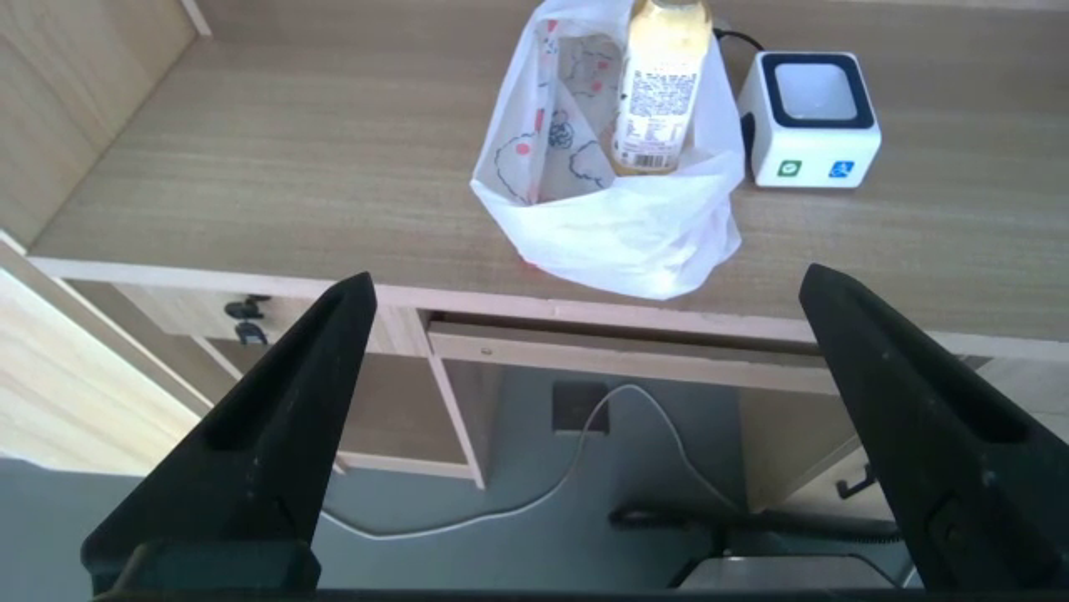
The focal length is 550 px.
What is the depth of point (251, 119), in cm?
52.6
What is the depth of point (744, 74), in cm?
57.9
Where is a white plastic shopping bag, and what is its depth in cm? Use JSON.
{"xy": [632, 234], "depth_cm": 35.8}
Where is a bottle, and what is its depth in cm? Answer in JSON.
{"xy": [670, 30], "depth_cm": 37.3}
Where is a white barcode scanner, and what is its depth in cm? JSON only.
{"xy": [810, 127], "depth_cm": 43.9}
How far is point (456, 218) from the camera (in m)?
0.457
